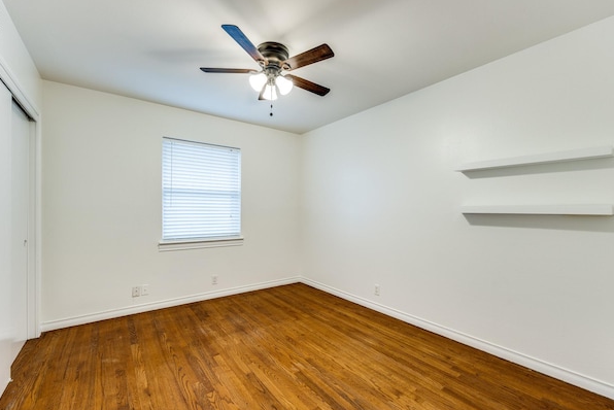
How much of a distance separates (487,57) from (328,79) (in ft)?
4.48

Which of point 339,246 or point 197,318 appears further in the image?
point 339,246

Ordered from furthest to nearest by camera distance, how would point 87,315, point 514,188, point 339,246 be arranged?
point 339,246 → point 87,315 → point 514,188

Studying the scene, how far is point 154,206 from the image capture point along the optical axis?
3.38 metres

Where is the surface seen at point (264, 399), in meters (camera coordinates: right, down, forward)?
(-0.28, 1.28, 1.80)

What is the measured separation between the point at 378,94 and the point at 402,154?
0.71 meters

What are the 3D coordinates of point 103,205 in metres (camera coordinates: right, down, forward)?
(-2.25, 0.01, 3.07)

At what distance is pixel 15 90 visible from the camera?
2.00m

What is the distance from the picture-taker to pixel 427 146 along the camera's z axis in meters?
2.90

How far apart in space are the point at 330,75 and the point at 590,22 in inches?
73.9

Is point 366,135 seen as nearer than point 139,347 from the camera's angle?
No

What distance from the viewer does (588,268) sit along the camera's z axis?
1.91 m

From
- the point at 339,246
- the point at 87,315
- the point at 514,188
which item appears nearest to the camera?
the point at 514,188

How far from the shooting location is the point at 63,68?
2566 millimetres

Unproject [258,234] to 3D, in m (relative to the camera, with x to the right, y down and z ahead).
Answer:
(-0.75, 0.46, 4.25)

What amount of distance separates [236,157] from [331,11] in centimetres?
263

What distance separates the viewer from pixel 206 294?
12.3 feet

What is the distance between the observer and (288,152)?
182 inches

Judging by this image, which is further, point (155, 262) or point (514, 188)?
point (155, 262)

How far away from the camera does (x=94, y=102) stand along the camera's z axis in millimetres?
3050

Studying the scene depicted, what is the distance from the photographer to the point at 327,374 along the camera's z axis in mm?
2071

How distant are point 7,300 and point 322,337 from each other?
2.41m

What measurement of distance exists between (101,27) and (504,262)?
3587 millimetres
